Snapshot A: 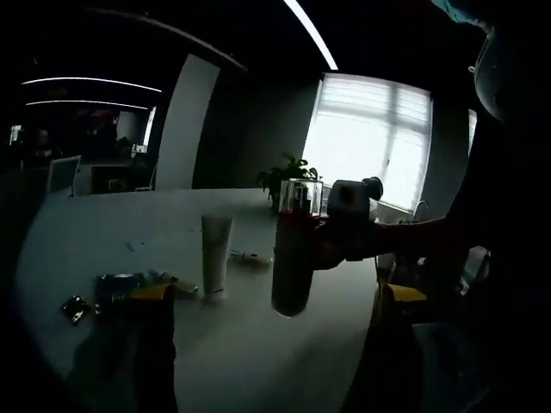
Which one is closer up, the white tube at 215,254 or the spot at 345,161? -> The white tube at 215,254 is the nearer one.
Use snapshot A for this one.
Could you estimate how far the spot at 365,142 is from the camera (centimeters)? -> 216 cm from the camera.
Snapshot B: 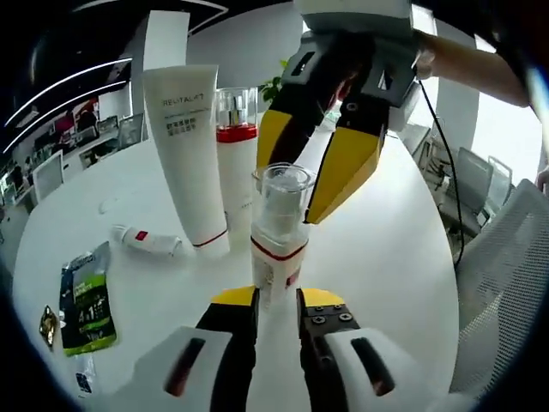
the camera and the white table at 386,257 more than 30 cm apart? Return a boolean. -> false
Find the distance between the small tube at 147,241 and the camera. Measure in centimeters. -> Roughly 16 cm.
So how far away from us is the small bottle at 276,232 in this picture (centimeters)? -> About 8 cm from the camera.
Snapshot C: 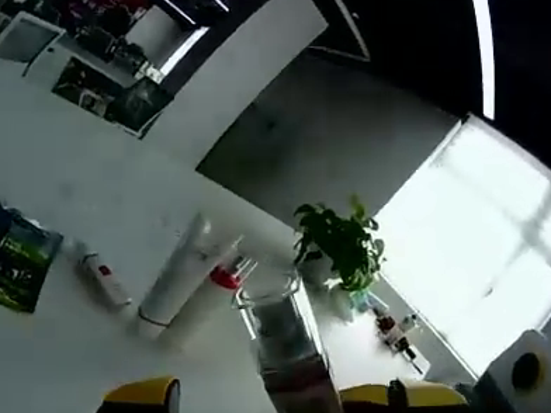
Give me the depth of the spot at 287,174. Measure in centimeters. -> The depth is 324 cm.
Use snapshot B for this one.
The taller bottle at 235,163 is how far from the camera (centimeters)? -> That's 15 cm.
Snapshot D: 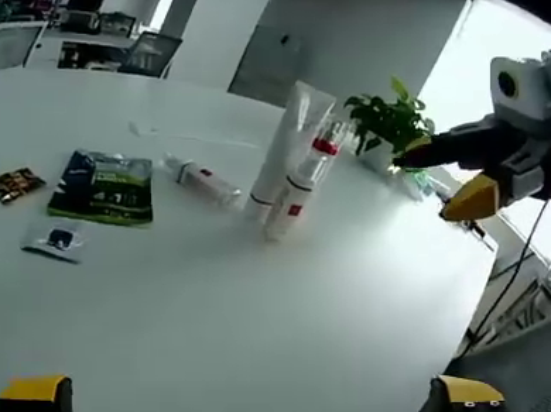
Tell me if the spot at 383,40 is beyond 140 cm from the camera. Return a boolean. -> true
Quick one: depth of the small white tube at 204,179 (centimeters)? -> Close to 38 cm.
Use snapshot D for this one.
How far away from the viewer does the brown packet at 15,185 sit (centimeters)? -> Somewhere near 24 cm.
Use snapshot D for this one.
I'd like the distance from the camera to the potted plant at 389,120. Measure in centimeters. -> Depth: 101 cm.
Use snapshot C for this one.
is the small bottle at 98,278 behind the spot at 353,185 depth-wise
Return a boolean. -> false
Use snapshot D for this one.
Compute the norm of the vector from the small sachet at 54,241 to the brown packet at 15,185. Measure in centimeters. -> Roughly 11 cm.
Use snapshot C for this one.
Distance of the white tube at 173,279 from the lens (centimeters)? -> Roughly 30 cm.
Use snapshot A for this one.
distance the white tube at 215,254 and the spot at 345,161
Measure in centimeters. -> Roughly 240 cm in a straight line.
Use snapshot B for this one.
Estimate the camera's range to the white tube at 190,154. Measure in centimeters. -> Maybe 12 cm.
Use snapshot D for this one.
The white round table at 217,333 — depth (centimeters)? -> That's 22 cm.
